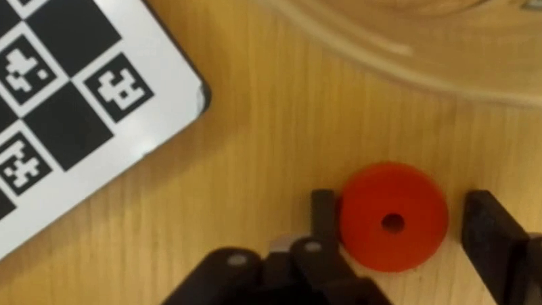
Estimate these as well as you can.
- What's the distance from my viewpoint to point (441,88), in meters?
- about 0.157 meters
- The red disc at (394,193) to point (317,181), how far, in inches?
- about 1.0 inches
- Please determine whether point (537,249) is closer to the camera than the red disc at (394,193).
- yep
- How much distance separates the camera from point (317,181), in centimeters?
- about 16.7 centimeters
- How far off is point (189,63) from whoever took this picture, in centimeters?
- about 14.2 centimeters
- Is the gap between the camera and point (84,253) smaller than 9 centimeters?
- nope
